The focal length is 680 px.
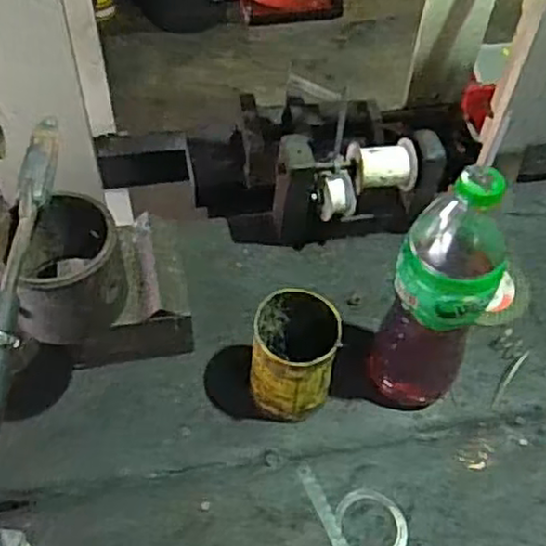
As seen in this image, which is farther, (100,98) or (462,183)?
(100,98)

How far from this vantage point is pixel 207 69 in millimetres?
2372

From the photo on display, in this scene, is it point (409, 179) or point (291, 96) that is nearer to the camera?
point (409, 179)

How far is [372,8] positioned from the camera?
2.603 metres

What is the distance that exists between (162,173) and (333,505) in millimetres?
854

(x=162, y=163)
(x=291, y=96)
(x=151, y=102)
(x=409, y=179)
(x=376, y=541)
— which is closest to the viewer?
(x=376, y=541)

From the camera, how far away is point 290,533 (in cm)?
60.0

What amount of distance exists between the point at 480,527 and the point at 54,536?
367 mm

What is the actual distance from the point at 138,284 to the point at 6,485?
211 millimetres

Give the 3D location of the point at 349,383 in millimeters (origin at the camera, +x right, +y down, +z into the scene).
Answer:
(75, 108, 683)

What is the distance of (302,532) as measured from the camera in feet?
1.974

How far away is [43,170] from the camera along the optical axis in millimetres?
488

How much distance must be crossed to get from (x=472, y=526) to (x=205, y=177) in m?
0.646

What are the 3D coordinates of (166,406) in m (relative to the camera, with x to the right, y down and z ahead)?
(-0.101, 0.126, 0.654)

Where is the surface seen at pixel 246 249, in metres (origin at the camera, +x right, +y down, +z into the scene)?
(-0.030, -0.027, 0.764)

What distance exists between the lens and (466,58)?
1222mm

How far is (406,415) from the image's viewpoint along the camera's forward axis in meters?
0.666

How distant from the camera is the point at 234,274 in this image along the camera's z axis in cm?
75.9

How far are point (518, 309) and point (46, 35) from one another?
581mm

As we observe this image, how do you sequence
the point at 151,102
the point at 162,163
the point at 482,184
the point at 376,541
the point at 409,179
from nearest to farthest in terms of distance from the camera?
the point at 482,184, the point at 376,541, the point at 409,179, the point at 162,163, the point at 151,102

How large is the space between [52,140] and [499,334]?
1.582 feet

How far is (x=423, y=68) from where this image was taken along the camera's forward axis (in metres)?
1.257

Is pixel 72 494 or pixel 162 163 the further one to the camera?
pixel 162 163
